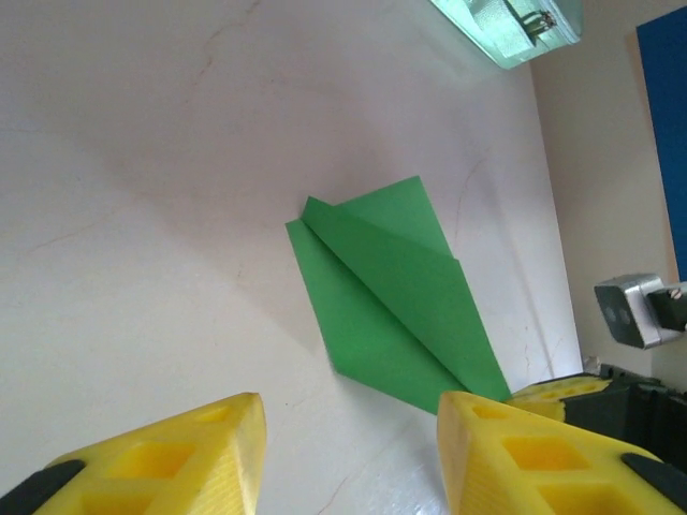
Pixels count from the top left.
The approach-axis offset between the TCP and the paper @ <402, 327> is 15.4 cm.
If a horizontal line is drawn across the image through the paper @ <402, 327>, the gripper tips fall below it.
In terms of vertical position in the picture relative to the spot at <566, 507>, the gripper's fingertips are further up.
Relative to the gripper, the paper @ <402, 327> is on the right.
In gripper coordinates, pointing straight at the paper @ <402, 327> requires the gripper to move down.
